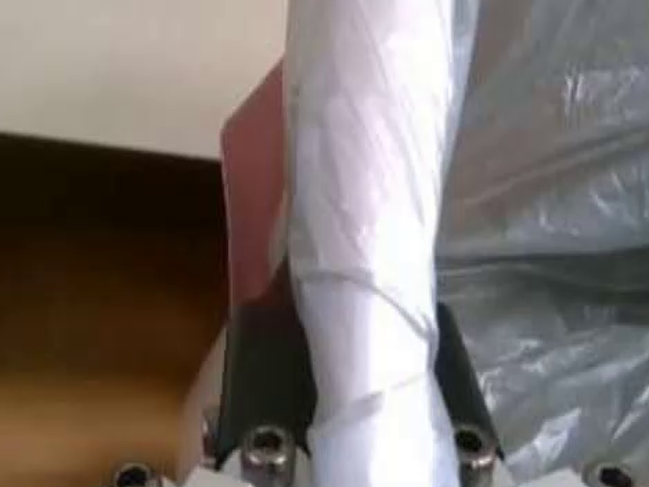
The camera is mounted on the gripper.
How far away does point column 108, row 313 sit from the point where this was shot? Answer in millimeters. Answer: Roughly 476 millimeters
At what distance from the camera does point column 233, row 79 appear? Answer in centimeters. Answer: Roughly 22.4 centimeters
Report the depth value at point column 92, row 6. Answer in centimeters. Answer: Roughly 19.4 centimeters
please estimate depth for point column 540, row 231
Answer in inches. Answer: Roughly 8.0 inches
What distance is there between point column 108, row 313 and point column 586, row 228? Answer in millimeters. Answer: Roughly 361 millimeters
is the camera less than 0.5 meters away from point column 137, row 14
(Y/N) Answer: Y
